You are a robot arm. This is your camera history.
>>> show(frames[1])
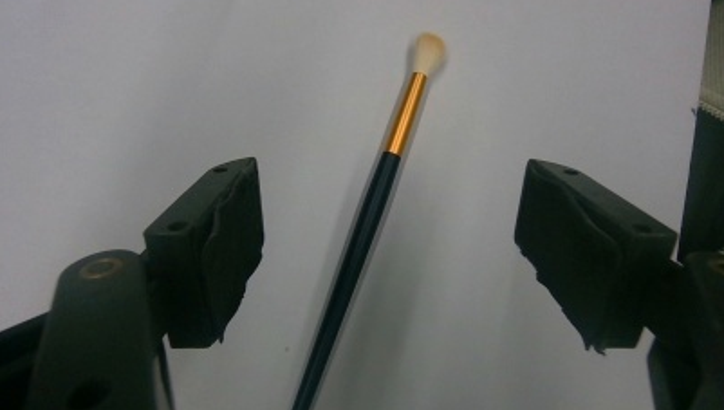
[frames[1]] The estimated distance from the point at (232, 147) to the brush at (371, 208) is 0.059 m.
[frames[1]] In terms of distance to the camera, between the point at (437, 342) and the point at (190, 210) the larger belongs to the point at (437, 342).
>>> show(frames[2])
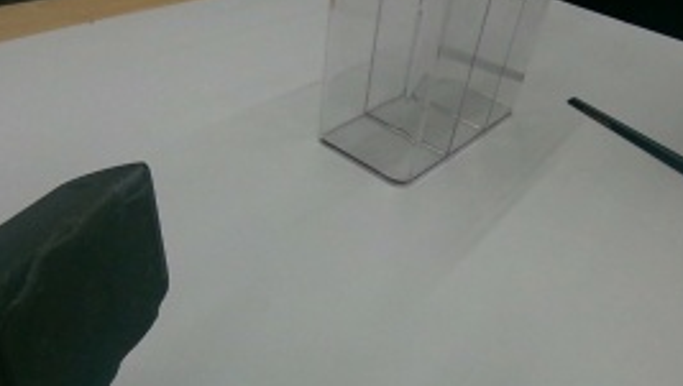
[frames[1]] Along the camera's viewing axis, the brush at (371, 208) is 0.150 m out.
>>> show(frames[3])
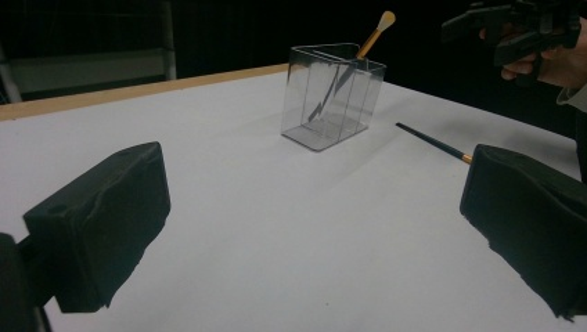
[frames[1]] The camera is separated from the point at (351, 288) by 0.146 m.
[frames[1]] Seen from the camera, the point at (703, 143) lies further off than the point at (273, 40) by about 0.030 m.
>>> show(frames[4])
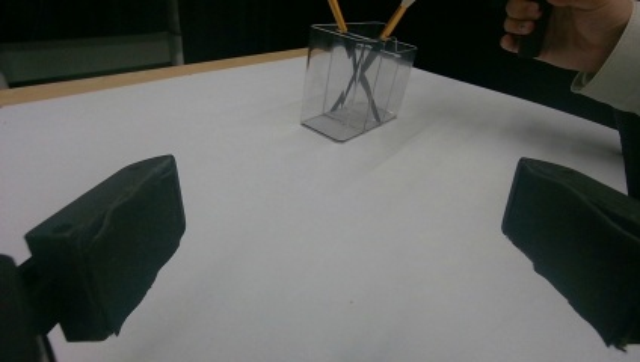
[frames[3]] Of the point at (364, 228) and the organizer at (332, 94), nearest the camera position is the point at (364, 228).
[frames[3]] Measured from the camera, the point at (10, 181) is 0.234 m away.
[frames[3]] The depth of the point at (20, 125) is 0.309 m.
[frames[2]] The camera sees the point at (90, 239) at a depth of 0.068 m.
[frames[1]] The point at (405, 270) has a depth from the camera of 0.150 m.
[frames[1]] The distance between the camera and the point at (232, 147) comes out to 0.153 m.
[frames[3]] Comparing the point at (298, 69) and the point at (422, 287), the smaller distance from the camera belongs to the point at (422, 287).
